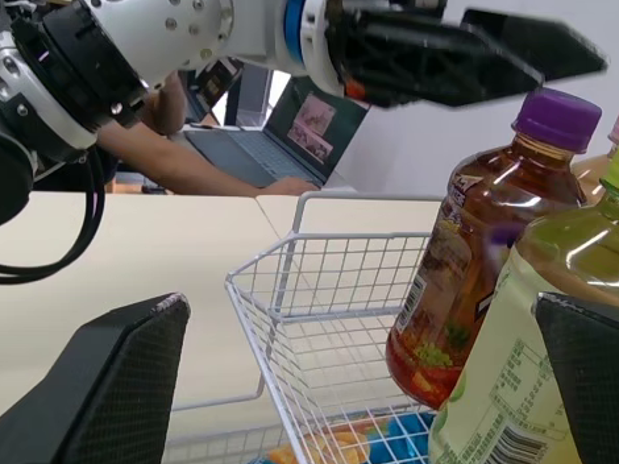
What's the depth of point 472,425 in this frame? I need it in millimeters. 190 millimeters.
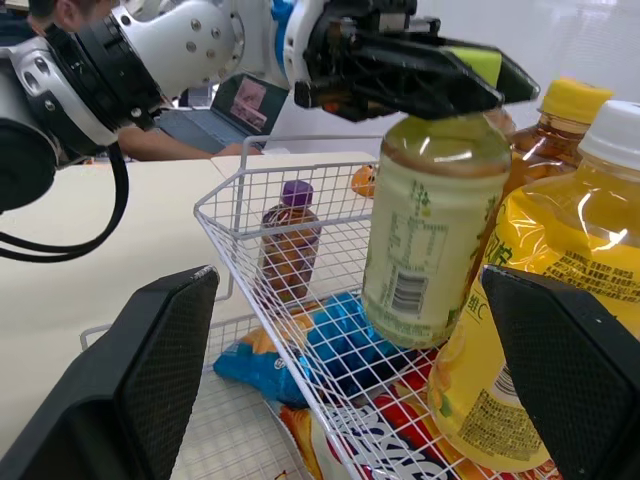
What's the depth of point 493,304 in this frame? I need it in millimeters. 100 millimeters.
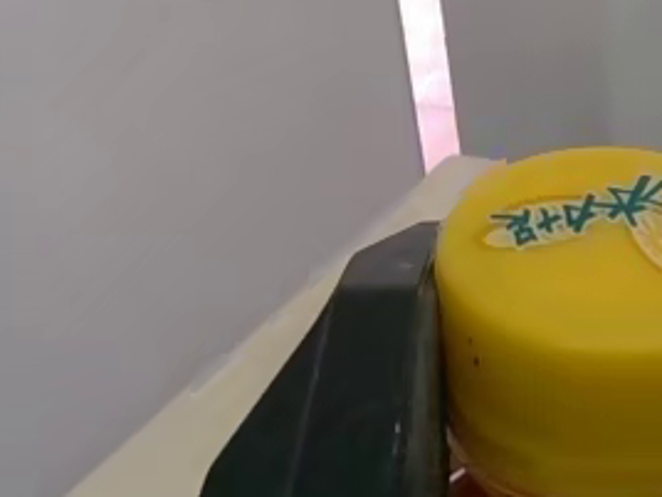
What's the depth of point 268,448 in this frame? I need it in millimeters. 68 millimeters.
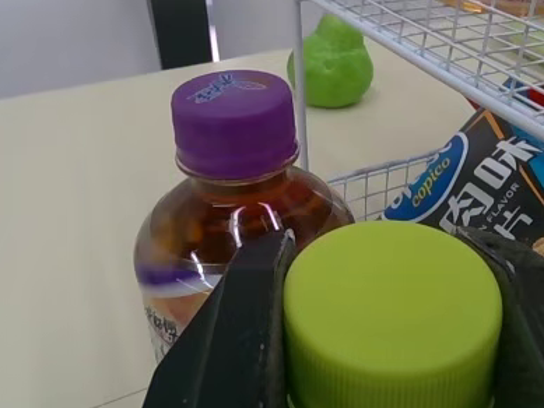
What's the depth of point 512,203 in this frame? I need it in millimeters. 188 millimeters.
